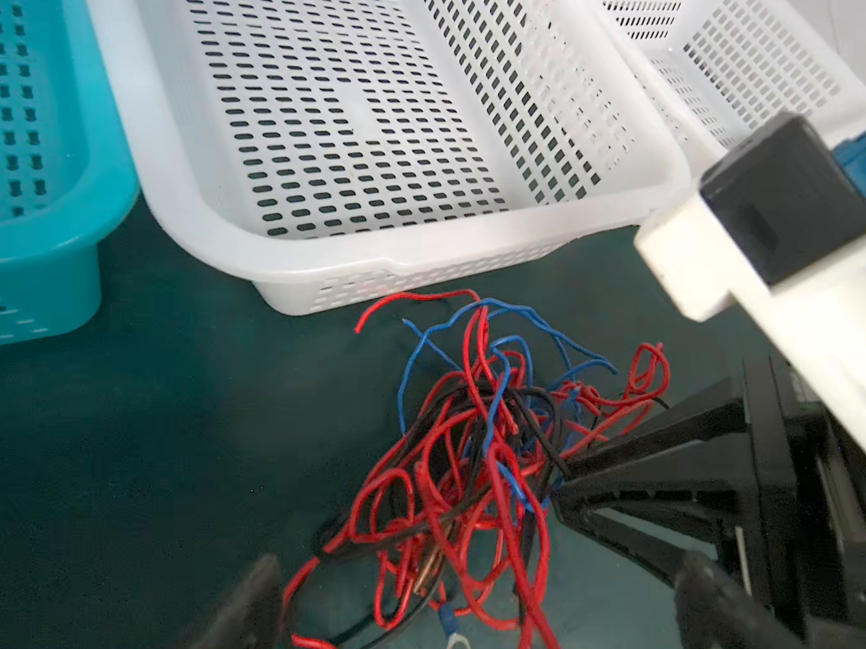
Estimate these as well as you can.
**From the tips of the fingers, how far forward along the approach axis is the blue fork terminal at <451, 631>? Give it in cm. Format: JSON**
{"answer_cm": 6.1}

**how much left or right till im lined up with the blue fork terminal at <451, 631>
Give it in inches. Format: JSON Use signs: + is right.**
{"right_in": -0.4}

